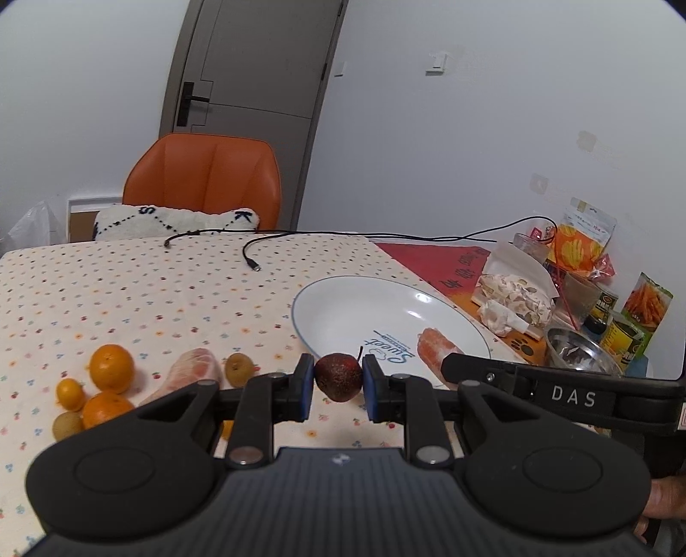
* **front-most of the spot at pixel (x=80, y=331), the spot at pixel (x=416, y=145):** The spot at pixel (x=80, y=331).
* **the spot at pixel (x=359, y=147) depth estimate:** 1.402 m.
* **the spot at pixel (x=158, y=70) distance to camera:** 1.097 m.
